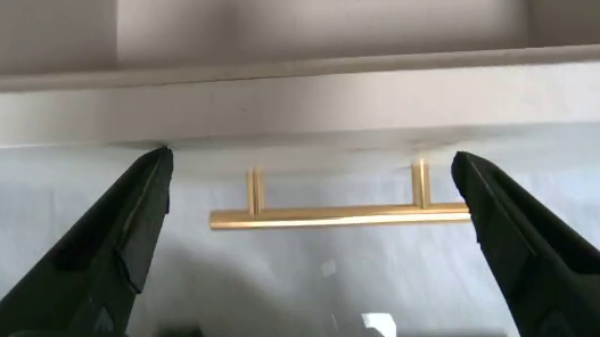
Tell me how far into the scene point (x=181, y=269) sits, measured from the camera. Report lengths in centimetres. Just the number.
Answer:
27.3
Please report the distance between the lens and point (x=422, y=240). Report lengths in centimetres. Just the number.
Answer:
26.8
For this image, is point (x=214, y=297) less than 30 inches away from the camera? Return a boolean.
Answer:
true
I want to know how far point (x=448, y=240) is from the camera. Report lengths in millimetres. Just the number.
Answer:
268
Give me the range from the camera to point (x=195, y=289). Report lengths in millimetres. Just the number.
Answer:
271
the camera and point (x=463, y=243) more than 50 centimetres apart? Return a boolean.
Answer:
false
